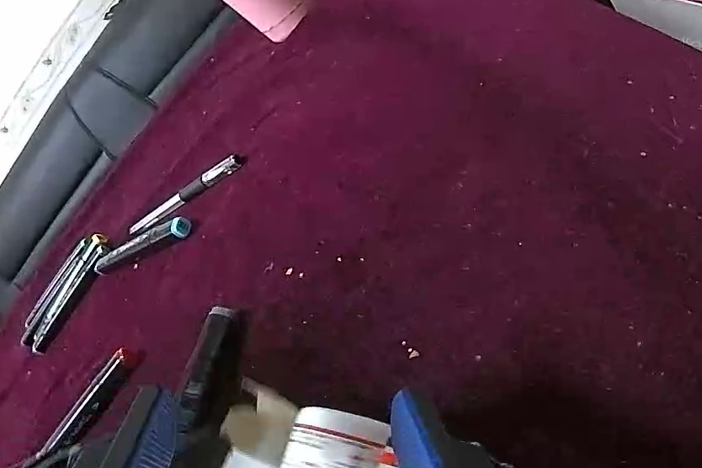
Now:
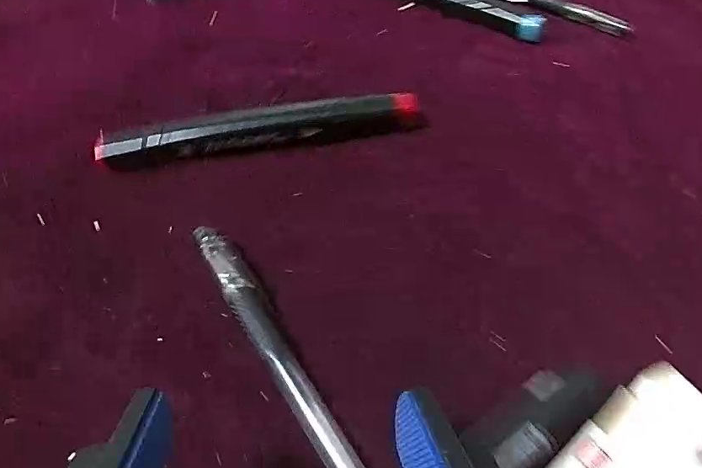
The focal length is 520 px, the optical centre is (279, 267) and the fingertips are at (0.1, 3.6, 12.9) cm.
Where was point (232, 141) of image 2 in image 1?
[71, 434]
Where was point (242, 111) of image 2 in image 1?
[69, 412]
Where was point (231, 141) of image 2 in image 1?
[71, 434]
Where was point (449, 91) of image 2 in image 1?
[154, 321]
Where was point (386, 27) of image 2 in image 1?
[128, 294]
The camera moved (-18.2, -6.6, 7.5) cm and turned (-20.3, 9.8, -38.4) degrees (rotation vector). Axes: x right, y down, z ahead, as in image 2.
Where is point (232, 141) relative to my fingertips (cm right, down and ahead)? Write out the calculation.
Same point in image 1: (71, 434)
Lens distortion: too large to triangulate
Depth ≈ 22.7 cm
Right of the camera = (x - centre x) × depth / focal length = (232 - 279) × 22.7 / 520 = -2.1 cm
Down from the camera = (y - centre y) × depth / focal length = (141 - 267) × 22.7 / 520 = -5.5 cm
From the fingertips = (right, down, depth) - fingertips = (-2.1, -5.5, 22.7) - (0.1, 3.6, 12.9) = (-2.2, -9.1, 9.8) cm
Between the fingers? no
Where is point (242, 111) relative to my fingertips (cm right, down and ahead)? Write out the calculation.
Same point in image 1: (69, 412)
Lens distortion: too large to triangulate
Depth ≈ 23.0 cm
Right of the camera ≈ -1.7 cm
Down from the camera ≈ -7.2 cm
From the fingertips = (right, down, depth) - fingertips = (-1.7, -7.2, 23.0) - (0.1, 3.6, 12.9) = (-1.8, -10.8, 10.1) cm
Between the fingers? no
